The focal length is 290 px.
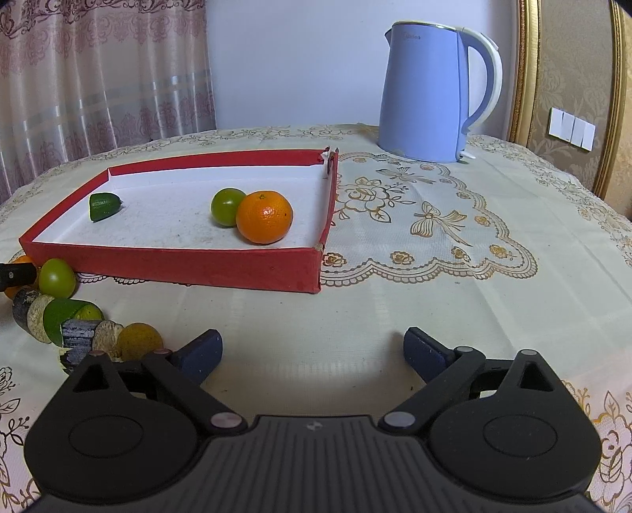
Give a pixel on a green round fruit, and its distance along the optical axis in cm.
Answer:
(226,206), 23.1 cm

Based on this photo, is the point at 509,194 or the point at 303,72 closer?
the point at 509,194

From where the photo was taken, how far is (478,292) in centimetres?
18.4

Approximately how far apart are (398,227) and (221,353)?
0.598 ft

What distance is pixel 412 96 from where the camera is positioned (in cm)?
37.4

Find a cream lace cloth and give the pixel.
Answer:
(435, 237)

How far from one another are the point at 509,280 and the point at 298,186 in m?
0.226

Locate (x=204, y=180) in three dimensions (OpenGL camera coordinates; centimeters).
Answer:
(-13.1, 9.9, -33.0)

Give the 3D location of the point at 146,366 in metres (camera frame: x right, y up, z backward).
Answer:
(-0.050, -0.031, -0.075)

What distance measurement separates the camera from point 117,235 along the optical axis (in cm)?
24.4

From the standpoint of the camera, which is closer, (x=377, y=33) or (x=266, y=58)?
(x=377, y=33)

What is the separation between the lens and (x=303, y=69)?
94.7 cm

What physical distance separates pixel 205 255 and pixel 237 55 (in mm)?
1219

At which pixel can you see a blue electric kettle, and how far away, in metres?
(431, 95), 0.362 metres

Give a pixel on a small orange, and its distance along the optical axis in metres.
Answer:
[265,217], 0.210 metres

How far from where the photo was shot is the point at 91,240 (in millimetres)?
240

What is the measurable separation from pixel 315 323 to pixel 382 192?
0.188 metres

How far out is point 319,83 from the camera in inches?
37.96

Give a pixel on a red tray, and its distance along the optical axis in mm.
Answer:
(198, 268), 179 mm

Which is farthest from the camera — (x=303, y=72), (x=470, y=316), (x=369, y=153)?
(x=303, y=72)

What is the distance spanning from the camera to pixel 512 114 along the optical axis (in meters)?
0.640

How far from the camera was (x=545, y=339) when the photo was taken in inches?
5.65
